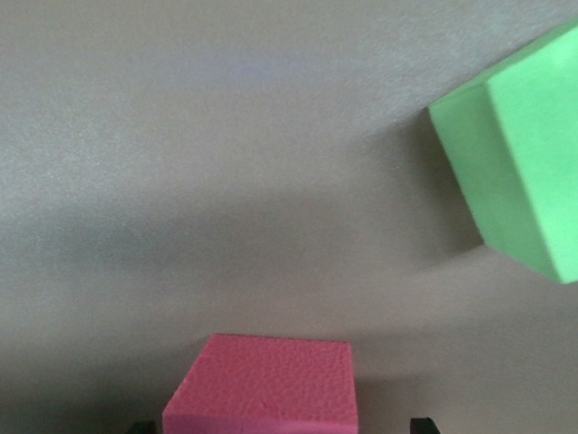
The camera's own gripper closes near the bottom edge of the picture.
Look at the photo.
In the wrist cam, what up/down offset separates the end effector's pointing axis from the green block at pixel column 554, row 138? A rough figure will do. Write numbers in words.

up by ten centimetres

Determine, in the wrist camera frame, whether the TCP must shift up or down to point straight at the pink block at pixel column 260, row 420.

up

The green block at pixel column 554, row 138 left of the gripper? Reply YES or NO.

NO

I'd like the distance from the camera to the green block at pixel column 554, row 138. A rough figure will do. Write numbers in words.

eleven centimetres

